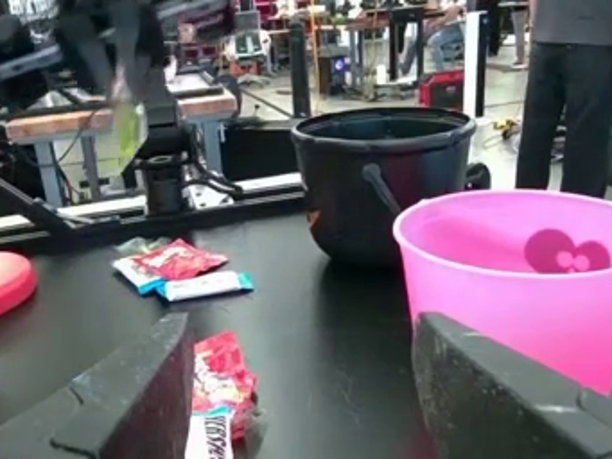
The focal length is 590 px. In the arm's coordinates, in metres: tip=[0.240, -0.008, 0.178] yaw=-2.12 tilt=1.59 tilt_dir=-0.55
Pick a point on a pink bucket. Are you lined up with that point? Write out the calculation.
Pink bucket: pixel (533, 278)
Going straight down, the gripper lands: below the image
Offset right in the image ≈ 0.121 m
Offset up in the image ≈ 0.164 m
Image right, in the arm's axes = (cos(yaw), sin(yaw)) = (cos(-2.12), sin(-2.12)) = (-0.522, -0.853)
Image up, in the arm's axes = (-sin(yaw), cos(yaw)) = (0.853, -0.522)
Move = offset right × image right + offset up × image up = 0.121 × (-0.522, -0.853) + 0.164 × (0.853, -0.522) = (0.077, -0.189) m
Goal = tip + move = (0.240, -0.008) + (0.077, -0.189) = (0.317, -0.197) m
Length of the move = √(0.077² + (-0.189)²) = 0.204 m
Lined up (within 0.02 m)? 0.204 ≥ 0.02, so no
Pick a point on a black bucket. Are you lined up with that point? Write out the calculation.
Black bucket: pixel (383, 155)
Going straight down, the gripper lands: below the image
Offset right in the image ≈ 0.098 m
Offset up in the image ≈ 0.398 m
Image right, in the arm's axes = (cos(yaw), sin(yaw)) = (cos(-2.12), sin(-2.12)) = (-0.522, -0.853)
Image up, in the arm's axes = (-sin(yaw), cos(yaw)) = (0.853, -0.522)
Move = offset right × image right + offset up × image up = 0.098 × (-0.522, -0.853) + 0.398 × (0.853, -0.522) = (0.288, -0.291) m
Goal = tip + move = (0.240, -0.008) + (0.288, -0.291) = (0.528, -0.299) m
Length of the move = √(0.288² + (-0.291)²) = 0.409 m
Lined up (within 0.02 m)? 0.409 ≥ 0.02, so no
